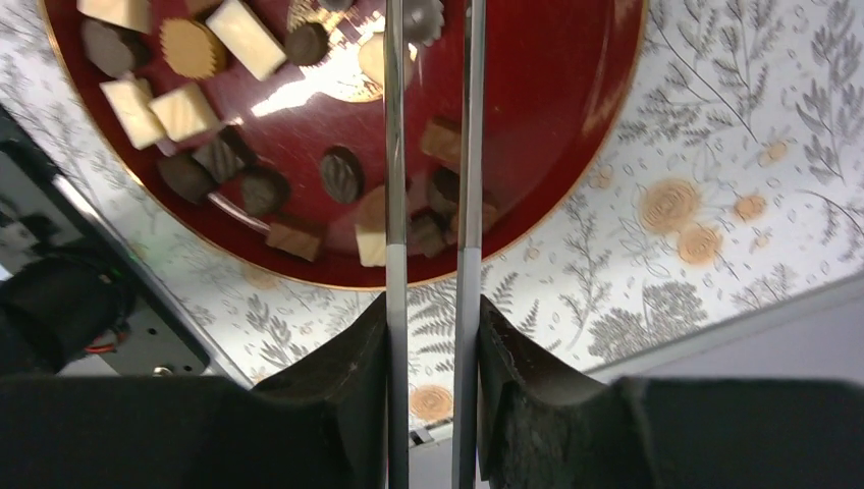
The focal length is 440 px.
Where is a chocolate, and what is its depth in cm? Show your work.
Pixel: (115, 50)
Endpoints: (106, 74), (120, 27)
Size in the image = √((120 - 106)² + (74 - 27)²) = 49 px
True size ≈ 2.6 cm
Depth = focal length · true size / size in the image = 440 · 2.6 / 49 = 23.3 cm
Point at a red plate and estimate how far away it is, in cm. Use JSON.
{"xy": [562, 46], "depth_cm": 24.5}
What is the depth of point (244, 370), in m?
0.357
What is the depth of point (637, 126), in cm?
26.8
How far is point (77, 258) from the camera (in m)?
0.290
